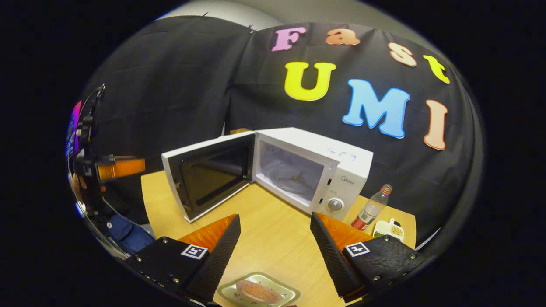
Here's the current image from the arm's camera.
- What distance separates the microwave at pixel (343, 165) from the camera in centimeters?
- 30.3 cm
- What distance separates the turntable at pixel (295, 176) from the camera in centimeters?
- 56.8 cm
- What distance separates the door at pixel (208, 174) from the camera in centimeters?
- 36.8 cm
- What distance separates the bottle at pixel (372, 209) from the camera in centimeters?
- 30.2 cm
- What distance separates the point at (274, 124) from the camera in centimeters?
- 92.6 cm
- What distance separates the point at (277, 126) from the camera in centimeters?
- 91.7 cm
